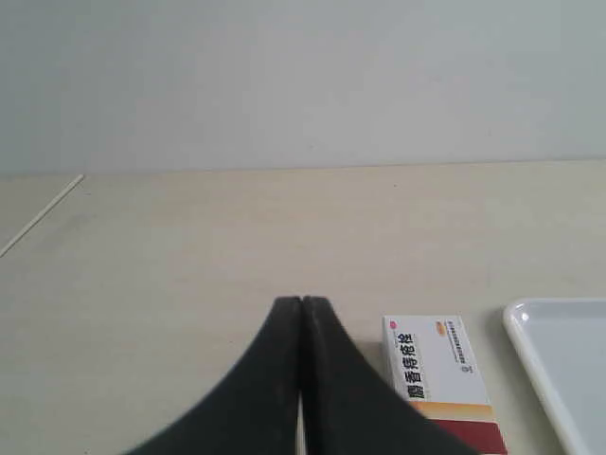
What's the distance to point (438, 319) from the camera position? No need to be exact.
35 centimetres

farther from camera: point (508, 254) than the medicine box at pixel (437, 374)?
yep

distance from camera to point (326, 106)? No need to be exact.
63 centimetres

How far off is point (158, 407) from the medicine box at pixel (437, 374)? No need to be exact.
20 centimetres

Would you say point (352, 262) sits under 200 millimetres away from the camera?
nope

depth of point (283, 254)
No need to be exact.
49 centimetres

